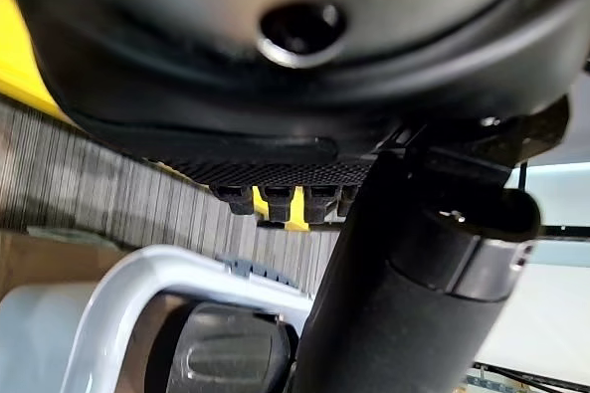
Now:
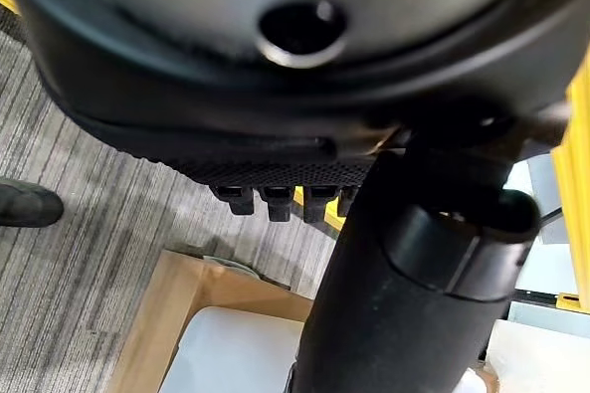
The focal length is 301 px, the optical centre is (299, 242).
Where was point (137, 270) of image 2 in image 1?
out of view
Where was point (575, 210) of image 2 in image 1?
hidden
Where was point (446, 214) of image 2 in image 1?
on the gripper
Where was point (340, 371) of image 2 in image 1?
on the gripper
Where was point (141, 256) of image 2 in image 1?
out of view
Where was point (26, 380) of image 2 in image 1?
out of view
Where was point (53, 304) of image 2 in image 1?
out of view
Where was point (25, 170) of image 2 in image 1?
out of view
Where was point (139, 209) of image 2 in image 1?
out of view
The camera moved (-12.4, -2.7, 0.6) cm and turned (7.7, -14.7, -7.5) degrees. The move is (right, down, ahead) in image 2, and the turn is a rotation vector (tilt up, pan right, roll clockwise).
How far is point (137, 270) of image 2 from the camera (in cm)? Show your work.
Match in image 1: out of view, so can't triangulate
Depth ≈ 53.4 cm
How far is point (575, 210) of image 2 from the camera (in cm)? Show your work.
Match in image 1: hidden, so can't triangulate
Depth ≈ 39.7 cm
